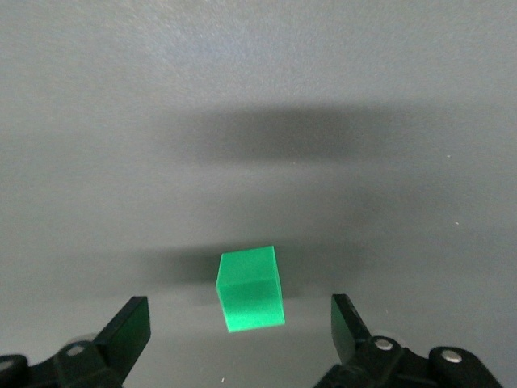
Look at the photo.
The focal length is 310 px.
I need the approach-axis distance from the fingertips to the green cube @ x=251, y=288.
Roughly 1.3 centimeters ahead of the tips.
